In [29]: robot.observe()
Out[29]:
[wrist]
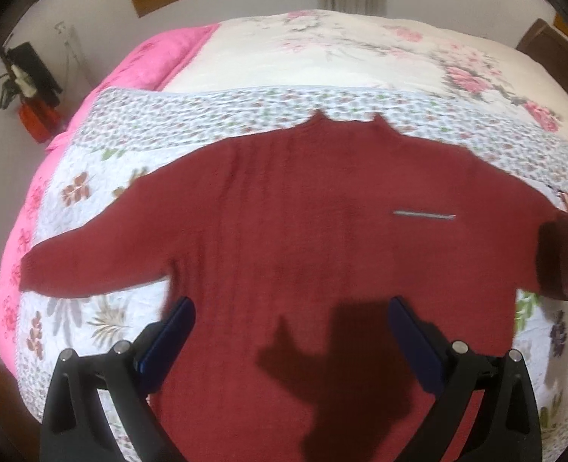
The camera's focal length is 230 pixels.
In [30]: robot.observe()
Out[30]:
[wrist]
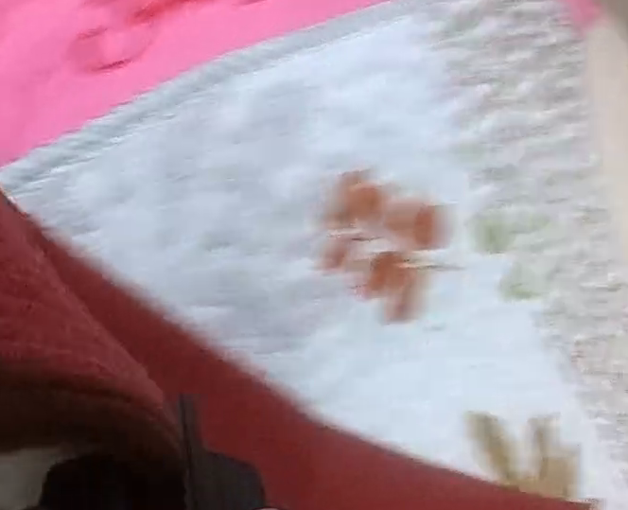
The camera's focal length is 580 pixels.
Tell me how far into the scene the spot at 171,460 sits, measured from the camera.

9.0 centimeters

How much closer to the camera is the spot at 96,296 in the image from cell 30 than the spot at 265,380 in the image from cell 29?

5.4 centimeters

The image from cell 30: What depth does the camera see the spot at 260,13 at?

23.5 centimeters

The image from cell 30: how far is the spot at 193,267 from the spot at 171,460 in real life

11.0 centimeters

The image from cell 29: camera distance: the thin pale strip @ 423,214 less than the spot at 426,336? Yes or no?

No

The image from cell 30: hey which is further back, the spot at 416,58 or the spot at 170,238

The spot at 416,58

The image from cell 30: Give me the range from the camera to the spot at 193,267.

19.4 centimeters

